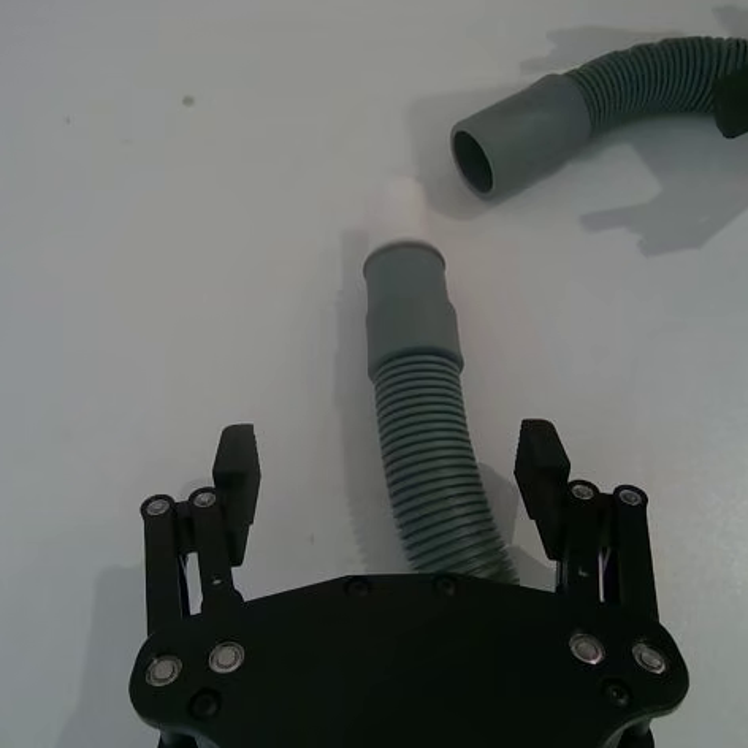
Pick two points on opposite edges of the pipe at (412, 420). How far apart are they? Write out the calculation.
Physical span ≈ 2.0 cm
Opposite edges: (377, 429), (465, 409)
Span in the image = √((465 - 377)² + (429 - 409)²) = 90 px
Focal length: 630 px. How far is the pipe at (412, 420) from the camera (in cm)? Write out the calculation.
Depth = focal length × physical span / span in the image = 630 × 2.0 / 90 = 14.0 cm
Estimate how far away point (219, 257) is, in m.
0.183
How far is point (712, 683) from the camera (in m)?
0.136
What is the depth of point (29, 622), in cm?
12.9
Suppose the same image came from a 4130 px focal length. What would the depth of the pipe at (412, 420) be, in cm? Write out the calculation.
Depth = focal length × physical span / span in the image = 4130 × 2.0 / 90 = 91.8 cm
